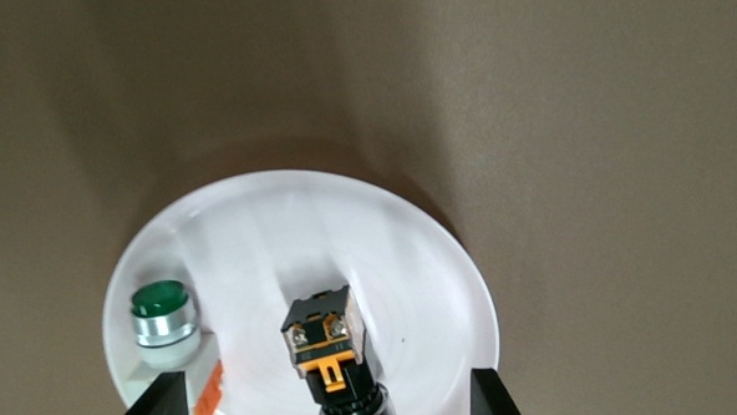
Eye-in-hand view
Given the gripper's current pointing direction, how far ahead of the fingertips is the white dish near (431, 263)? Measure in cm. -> 6.2
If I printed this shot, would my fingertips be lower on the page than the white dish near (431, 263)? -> yes
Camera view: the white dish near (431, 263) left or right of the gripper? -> right
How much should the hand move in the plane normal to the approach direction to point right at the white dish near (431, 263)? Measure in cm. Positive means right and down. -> 4.4, -2.4
